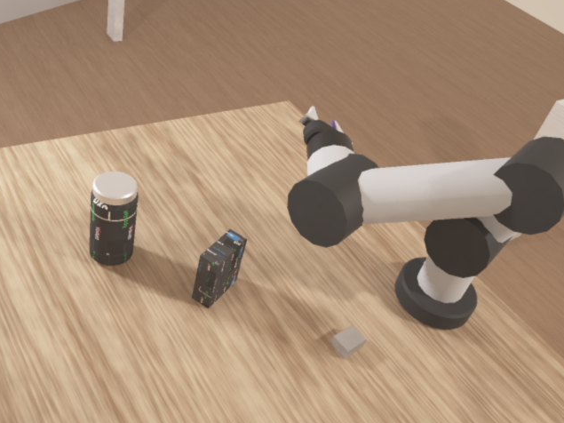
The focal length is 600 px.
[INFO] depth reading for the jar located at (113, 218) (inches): 31.2
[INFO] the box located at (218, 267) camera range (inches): 31.1
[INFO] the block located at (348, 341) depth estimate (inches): 32.7
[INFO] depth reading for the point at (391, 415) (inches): 30.6
